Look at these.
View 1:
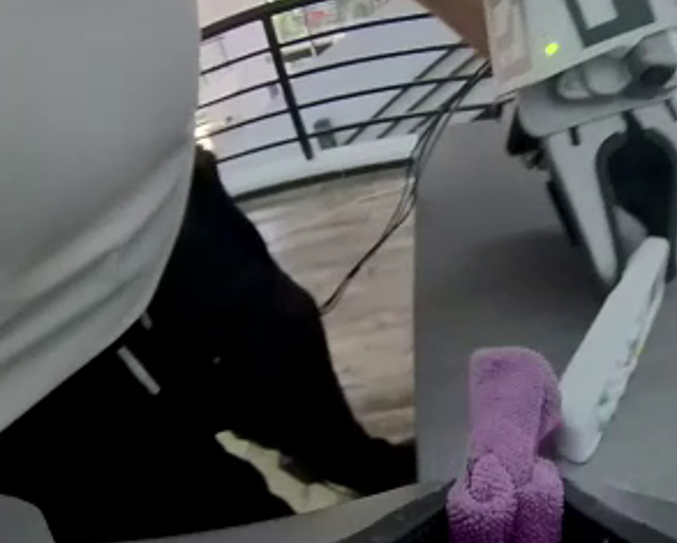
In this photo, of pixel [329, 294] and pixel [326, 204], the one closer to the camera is pixel [329, 294].
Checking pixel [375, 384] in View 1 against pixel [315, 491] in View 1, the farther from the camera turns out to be pixel [375, 384] in View 1.
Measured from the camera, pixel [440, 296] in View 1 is 0.23 m away.
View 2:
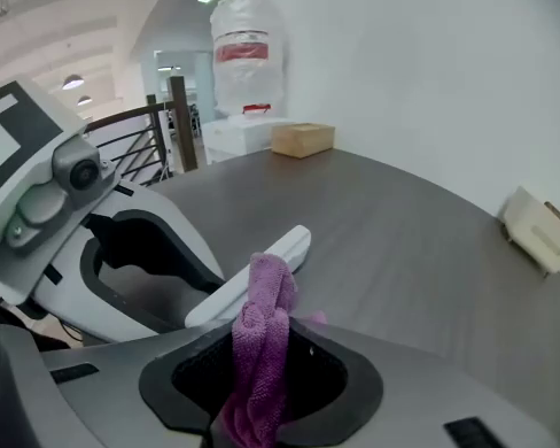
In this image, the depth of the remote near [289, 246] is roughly 0.14 m.
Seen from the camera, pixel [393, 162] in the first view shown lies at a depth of 2.19 m.
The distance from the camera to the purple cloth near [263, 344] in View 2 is 0.08 m.
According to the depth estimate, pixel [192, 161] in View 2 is 1.88 m from the camera.
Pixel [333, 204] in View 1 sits 2.18 m from the camera.
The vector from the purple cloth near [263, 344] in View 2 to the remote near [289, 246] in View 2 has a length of 0.08 m.
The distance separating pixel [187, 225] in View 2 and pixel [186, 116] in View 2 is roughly 2.08 m.
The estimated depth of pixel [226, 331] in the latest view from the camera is 0.08 m.
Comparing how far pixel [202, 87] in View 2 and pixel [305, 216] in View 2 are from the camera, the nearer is pixel [305, 216] in View 2.
